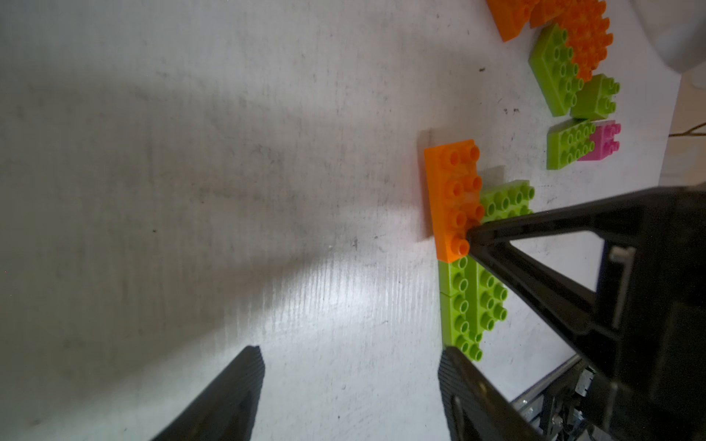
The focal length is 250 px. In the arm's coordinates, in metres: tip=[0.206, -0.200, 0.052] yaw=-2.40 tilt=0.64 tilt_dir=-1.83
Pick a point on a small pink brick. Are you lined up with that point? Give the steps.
Small pink brick: at (605, 144)
Where the gripper would land if lowered straight down: (310, 313)
Error right in the picture ≈ 0.296 m
Error up in the picture ≈ 0.098 m
Picture right, in the arm's axes = (cos(yaw), sin(yaw)) = (cos(-2.40), sin(-2.40)) = (-0.737, -0.675)
Picture up, in the arm's axes = (-sin(yaw), cos(yaw)) = (0.675, -0.737)
Move = error right × picture right + error up × picture up = 0.296 × (-0.737, -0.675) + 0.098 × (0.675, -0.737) = (-0.152, -0.272) m
New position = tip + move = (0.206, -0.200) + (-0.152, -0.272) = (0.054, -0.472) m
Distance to move = √((-0.152)² + (-0.272)²) = 0.312 m
Lined up (within 0.02 m)? 0.312 ≥ 0.02, so no
